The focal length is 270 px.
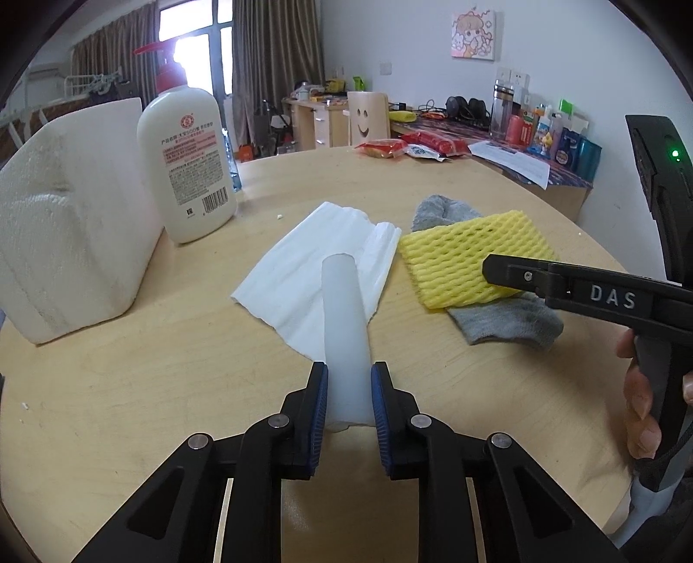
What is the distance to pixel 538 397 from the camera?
0.115 m

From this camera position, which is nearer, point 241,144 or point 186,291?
point 186,291

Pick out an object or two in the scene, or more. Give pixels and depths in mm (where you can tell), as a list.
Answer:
- wood table (173, 389): 119 mm
- white paper sheet (312, 269): 171 mm
- white foam block (69, 225)
- white foam tube (344, 320): 142 mm

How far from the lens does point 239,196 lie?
0.282 m

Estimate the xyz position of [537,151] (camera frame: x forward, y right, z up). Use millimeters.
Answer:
(623, 636, 505)

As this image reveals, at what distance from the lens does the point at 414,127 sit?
64.6 cm

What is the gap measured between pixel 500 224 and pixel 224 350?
200 mm

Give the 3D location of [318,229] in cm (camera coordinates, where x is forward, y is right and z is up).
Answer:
(19.6, -2.3, 5.4)

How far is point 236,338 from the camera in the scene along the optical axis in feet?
0.474

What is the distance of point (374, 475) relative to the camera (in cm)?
9.6

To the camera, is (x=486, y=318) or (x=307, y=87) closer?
(x=486, y=318)

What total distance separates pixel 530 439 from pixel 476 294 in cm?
9.0

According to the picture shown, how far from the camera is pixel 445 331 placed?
0.488ft

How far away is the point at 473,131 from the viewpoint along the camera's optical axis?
720 mm

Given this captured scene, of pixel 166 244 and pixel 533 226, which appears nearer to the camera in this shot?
pixel 533 226

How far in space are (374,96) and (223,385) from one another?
89.4cm

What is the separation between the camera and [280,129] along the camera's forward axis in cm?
229.2

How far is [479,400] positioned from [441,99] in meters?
1.557
